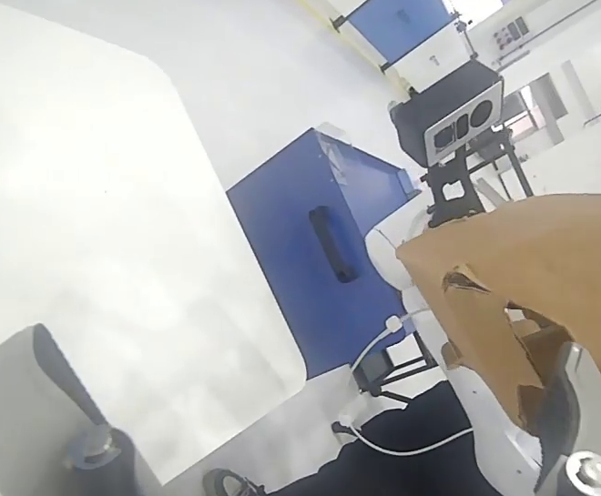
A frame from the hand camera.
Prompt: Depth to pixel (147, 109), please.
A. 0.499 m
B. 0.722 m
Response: B. 0.722 m

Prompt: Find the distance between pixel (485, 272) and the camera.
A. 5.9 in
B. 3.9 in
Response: A. 5.9 in

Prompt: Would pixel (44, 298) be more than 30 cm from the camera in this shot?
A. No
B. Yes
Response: B. Yes

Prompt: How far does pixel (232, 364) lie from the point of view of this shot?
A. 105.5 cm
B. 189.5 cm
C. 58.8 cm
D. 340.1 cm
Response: C. 58.8 cm

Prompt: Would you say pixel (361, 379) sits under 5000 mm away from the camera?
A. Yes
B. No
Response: A. Yes

